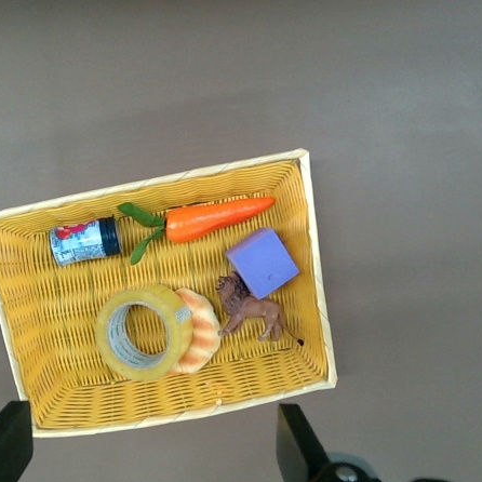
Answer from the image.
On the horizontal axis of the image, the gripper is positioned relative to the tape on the right.
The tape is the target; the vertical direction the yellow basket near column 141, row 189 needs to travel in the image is down.
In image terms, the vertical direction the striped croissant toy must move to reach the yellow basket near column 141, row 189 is up.
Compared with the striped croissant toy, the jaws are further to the left in the image.
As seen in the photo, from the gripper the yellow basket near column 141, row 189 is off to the left.
